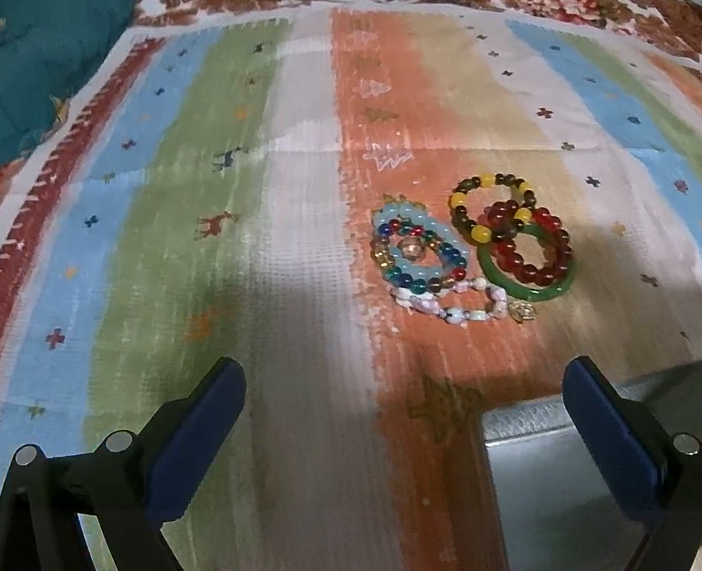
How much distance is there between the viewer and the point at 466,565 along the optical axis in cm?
15.2

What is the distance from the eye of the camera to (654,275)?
24.4 centimetres

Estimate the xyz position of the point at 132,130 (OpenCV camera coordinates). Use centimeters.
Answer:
(-25.4, -16.6, 36.8)

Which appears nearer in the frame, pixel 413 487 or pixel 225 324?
pixel 413 487

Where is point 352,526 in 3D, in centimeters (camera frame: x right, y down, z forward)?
(-0.3, 12.0, 16.8)

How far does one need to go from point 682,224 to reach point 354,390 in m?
0.339

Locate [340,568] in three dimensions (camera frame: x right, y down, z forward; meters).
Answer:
(-0.010, 0.138, 0.154)

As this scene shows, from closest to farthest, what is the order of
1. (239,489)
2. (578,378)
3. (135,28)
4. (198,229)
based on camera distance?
1. (578,378)
2. (239,489)
3. (198,229)
4. (135,28)

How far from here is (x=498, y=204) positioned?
10.95 inches

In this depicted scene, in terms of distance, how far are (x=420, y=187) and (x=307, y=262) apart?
113 millimetres

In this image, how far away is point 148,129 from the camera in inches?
14.38

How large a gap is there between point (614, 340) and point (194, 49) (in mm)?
635

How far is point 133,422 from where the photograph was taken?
195 millimetres

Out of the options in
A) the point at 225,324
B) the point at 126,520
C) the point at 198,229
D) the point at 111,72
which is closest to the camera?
the point at 126,520

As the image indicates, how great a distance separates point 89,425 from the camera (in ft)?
0.630

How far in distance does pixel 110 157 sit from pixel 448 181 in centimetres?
34.4

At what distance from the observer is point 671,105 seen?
1.370 ft

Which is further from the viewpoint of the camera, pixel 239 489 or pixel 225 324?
pixel 225 324

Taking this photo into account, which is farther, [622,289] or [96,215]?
[96,215]

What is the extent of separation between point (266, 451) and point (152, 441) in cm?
12.8

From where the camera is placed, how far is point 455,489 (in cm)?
17.8

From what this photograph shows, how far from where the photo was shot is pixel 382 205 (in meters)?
0.291

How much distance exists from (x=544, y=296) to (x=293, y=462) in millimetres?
190
